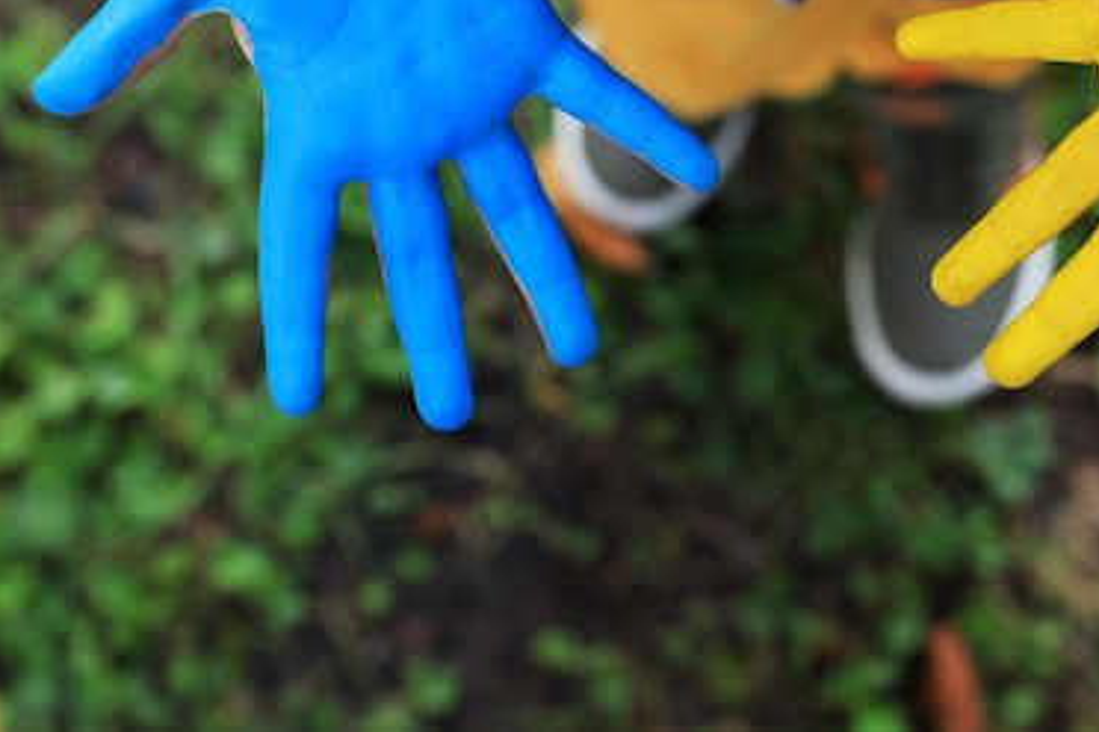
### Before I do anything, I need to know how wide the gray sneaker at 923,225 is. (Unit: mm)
about 69 millimetres

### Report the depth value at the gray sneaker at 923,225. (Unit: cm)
about 85.7 centimetres

